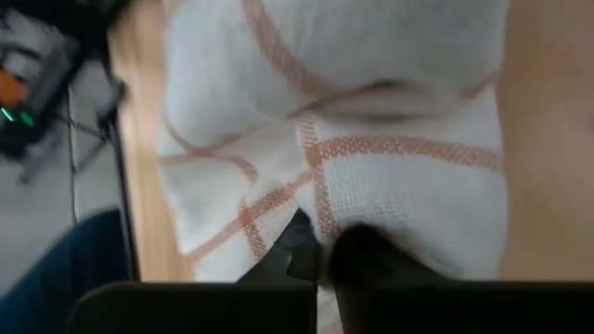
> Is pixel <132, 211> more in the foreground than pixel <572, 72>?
no
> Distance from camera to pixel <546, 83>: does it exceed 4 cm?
yes
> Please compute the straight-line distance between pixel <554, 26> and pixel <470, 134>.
about 5.9 cm
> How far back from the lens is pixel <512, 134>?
about 11.2 cm
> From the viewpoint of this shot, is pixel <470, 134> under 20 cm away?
yes
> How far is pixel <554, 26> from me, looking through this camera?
about 10.9 cm
